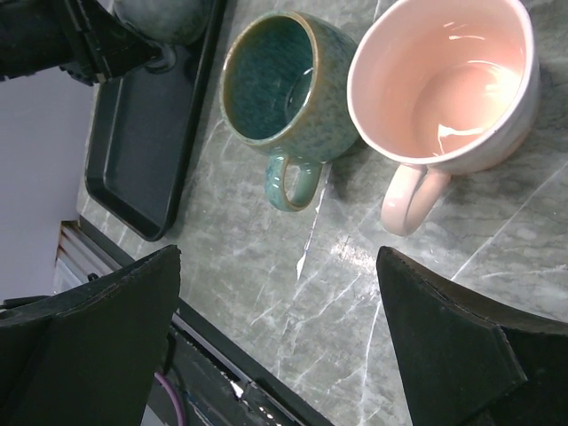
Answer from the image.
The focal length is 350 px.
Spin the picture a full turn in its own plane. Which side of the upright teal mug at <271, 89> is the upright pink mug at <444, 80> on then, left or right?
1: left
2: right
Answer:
2: right
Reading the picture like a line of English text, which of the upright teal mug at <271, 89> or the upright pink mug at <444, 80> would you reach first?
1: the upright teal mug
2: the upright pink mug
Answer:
1: the upright teal mug
